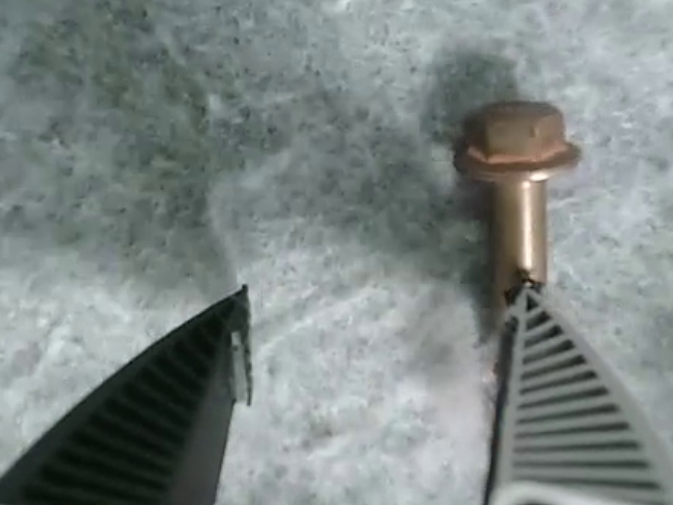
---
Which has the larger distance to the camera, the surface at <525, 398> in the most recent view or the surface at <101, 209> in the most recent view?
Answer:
the surface at <101, 209> in the most recent view
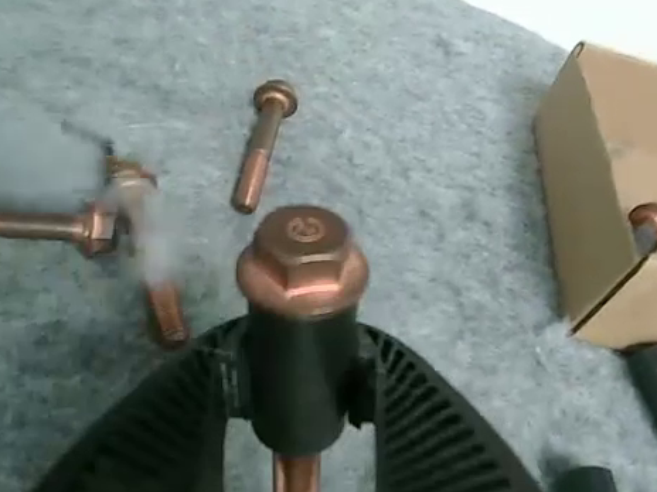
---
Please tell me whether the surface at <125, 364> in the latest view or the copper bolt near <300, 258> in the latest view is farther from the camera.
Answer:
the surface at <125, 364> in the latest view
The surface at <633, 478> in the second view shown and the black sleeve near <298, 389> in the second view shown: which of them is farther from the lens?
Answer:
the surface at <633, 478> in the second view shown
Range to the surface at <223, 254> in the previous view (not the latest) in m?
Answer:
around 0.127 metres
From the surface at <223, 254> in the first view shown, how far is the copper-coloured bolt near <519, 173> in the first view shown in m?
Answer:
around 0.054 metres
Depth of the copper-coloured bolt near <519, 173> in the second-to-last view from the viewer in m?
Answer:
around 0.118 metres
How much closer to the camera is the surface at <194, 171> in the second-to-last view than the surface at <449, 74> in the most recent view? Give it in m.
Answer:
0.251 metres
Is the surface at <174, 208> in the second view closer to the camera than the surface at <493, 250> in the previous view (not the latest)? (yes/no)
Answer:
no
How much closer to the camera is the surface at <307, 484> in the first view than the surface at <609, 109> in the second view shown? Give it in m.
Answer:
0.206 metres
